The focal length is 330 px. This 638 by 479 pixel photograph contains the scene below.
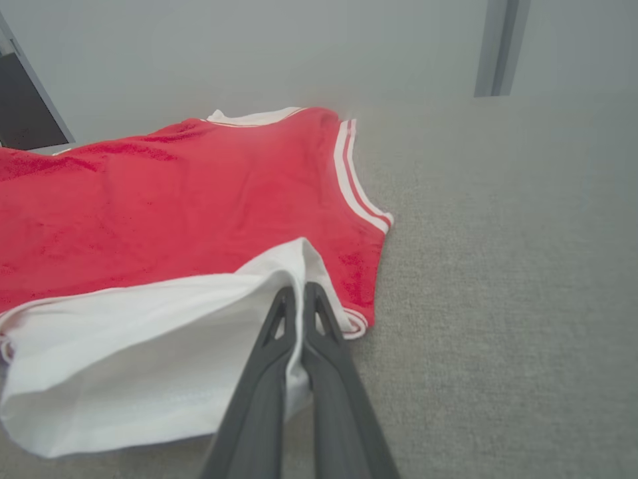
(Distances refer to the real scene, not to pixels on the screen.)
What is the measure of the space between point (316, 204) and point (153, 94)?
0.695m

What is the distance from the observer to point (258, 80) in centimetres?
68.8

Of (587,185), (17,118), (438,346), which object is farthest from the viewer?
(17,118)

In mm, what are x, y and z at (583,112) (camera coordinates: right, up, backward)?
(238, 113, -313)

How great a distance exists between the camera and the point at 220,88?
27.71 inches

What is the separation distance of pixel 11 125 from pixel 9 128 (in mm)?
19

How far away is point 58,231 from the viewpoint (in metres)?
0.236

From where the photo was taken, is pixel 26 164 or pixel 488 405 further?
pixel 26 164

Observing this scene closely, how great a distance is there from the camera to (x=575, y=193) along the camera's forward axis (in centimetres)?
21.5

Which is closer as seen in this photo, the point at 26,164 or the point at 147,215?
the point at 147,215

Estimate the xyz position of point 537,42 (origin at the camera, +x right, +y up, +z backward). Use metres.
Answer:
(0.375, 0.338, -0.601)

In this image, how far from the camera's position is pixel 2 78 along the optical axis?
1.106 metres

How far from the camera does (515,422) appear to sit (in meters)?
0.121

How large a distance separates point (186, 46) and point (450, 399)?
0.765 metres

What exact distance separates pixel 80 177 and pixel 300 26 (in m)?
0.493

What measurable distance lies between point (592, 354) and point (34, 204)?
1.322 feet

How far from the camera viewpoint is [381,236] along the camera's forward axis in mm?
190

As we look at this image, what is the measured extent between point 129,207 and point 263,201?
0.110 metres

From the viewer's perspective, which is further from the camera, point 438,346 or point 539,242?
point 539,242

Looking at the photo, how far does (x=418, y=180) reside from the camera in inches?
9.51

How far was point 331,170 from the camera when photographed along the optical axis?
255 mm

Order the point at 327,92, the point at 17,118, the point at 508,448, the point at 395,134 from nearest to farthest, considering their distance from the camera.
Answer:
the point at 508,448 → the point at 395,134 → the point at 327,92 → the point at 17,118

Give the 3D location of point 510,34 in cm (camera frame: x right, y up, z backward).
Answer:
(32.6, 35.0, -60.0)
